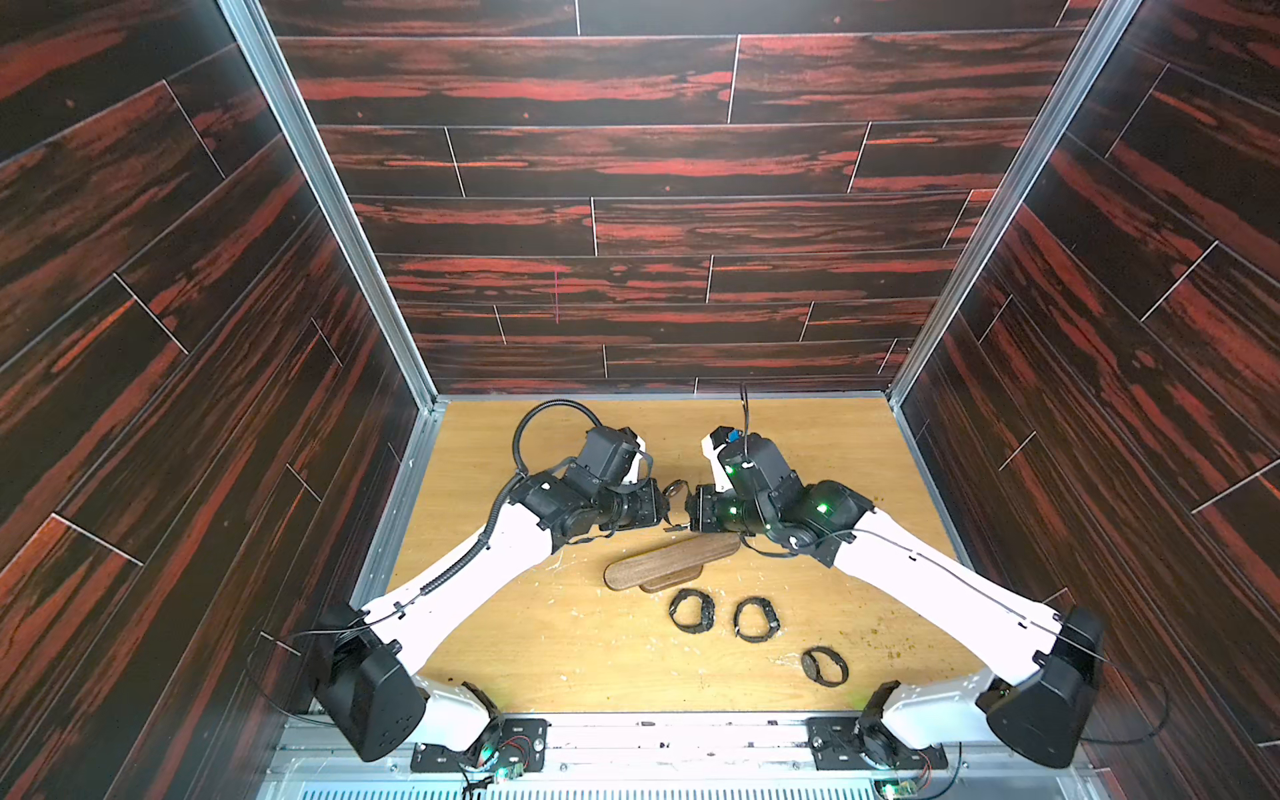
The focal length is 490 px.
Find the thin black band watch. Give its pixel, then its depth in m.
(811, 667), 0.808 m
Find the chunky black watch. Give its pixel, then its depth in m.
(707, 618), 0.840 m
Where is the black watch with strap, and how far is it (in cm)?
(775, 625), 83.8 cm
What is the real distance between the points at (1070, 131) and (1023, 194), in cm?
9.9
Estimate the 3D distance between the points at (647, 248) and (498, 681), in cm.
82.1
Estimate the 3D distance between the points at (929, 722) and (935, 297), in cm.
83.7
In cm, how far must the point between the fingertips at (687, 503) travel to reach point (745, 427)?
16.4
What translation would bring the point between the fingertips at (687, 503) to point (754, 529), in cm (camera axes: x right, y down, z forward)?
6.5, 1.2, -16.2
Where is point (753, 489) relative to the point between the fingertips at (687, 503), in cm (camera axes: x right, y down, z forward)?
5.6, -4.0, -19.5
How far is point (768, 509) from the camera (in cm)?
55.5
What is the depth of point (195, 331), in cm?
61.9
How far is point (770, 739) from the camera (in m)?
0.771
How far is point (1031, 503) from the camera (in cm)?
82.9
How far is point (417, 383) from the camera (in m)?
1.196
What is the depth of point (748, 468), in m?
0.553
